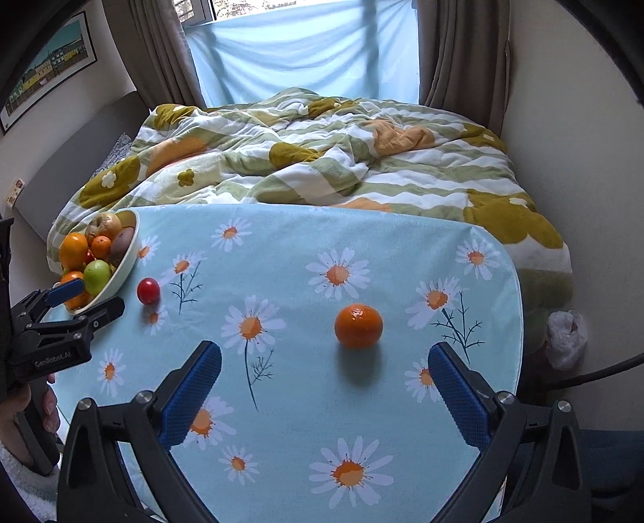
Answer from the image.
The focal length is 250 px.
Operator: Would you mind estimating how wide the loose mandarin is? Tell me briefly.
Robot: The loose mandarin has a width of 3.8 centimetres.
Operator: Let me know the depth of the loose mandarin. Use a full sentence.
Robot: In this image, the depth of the loose mandarin is roughly 18.0 centimetres.
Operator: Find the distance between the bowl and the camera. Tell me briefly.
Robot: The bowl is at a depth of 25.9 centimetres.
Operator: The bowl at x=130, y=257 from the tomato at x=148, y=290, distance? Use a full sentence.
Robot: Measured point to point, the bowl and the tomato are 7.7 centimetres apart.
